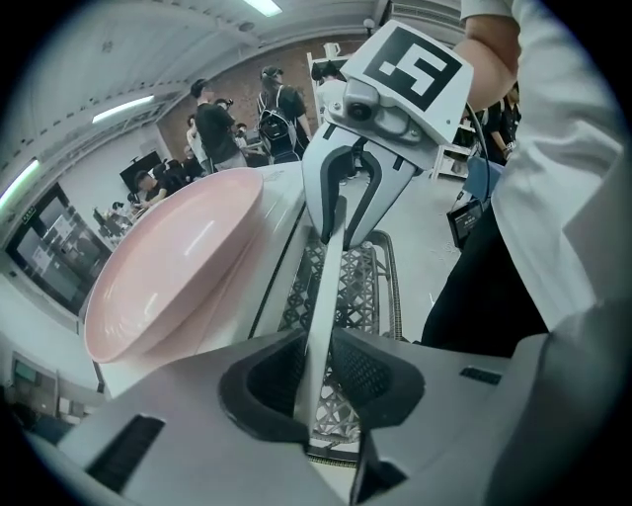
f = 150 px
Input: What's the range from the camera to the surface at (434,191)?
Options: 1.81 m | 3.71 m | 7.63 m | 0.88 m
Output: 1.81 m
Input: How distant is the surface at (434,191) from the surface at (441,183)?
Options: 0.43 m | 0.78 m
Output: 0.43 m
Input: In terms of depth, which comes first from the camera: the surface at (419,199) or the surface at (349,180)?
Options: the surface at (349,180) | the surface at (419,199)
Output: the surface at (419,199)
